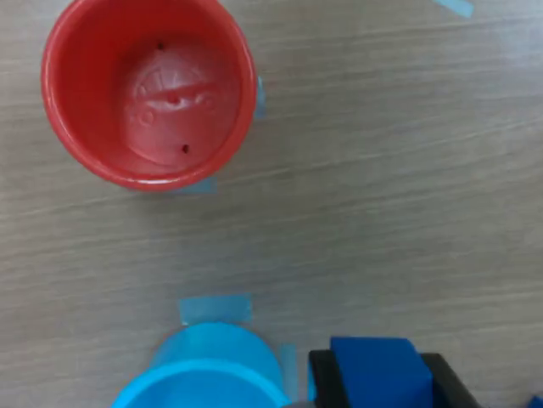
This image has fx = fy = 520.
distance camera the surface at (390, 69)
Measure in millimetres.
307 millimetres
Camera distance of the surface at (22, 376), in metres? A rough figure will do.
0.33 metres
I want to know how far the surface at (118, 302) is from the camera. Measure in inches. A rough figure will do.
13 inches
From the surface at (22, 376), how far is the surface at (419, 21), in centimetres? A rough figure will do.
32 centimetres
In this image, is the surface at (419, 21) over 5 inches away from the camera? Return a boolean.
true
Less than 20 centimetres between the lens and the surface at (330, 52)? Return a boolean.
false
